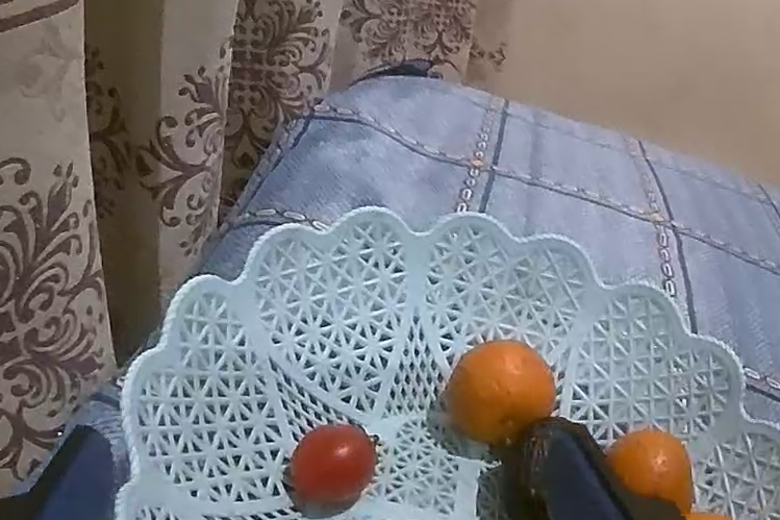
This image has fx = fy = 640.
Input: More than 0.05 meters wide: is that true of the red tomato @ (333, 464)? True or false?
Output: False.
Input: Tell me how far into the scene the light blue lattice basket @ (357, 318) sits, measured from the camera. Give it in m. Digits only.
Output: 0.24
